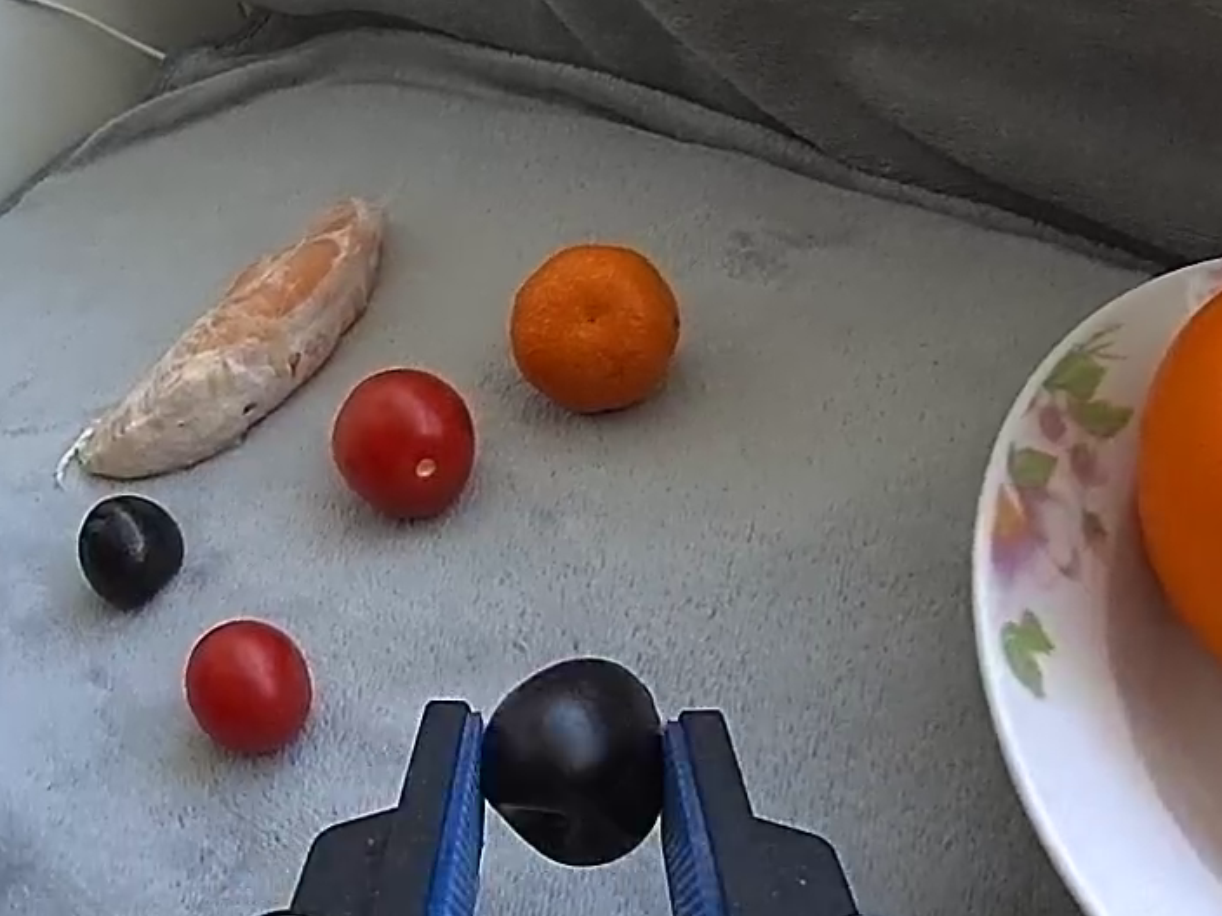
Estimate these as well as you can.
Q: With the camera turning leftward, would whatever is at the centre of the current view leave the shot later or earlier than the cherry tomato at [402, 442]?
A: earlier
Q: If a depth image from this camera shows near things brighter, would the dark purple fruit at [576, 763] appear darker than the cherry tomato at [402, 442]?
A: no
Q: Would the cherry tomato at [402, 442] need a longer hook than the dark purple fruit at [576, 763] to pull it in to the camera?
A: yes
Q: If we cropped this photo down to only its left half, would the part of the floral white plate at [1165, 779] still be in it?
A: no
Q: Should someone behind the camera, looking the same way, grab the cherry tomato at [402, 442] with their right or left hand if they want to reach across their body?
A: right
